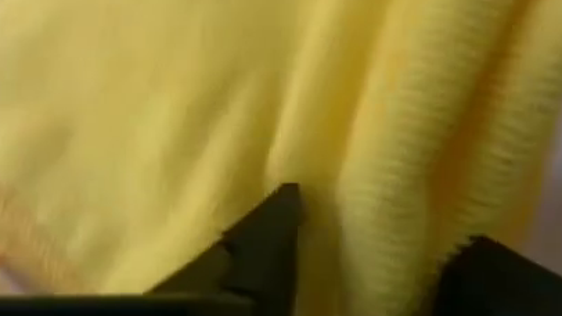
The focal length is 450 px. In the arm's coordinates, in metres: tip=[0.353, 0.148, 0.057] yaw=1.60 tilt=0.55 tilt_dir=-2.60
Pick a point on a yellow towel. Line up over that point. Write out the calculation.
Yellow towel: pixel (219, 35)
Spot straight below the gripper: (342, 203)
Offset right in the image ≈ -0.039 m
Offset up in the image ≈ 0.048 m
Image right, in the arm's axes = (cos(yaw), sin(yaw)) = (cos(1.60), sin(1.60)) = (-0.029, 1.000)
Image up, in the arm's axes = (-sin(yaw), cos(yaw)) = (-1.000, -0.029)
Move = offset right × image right + offset up × image up = -0.039 × (-0.029, 1.000) + 0.048 × (-1.000, -0.029) = (-0.047, -0.040) m
Goal = tip + move = (0.353, 0.148) + (-0.047, -0.040) = (0.306, 0.108) m
Distance to move = √((-0.047)² + (-0.040)²) = 0.062 m
Already lined up (within 0.02 m)? 0.062 ≥ 0.02, so no
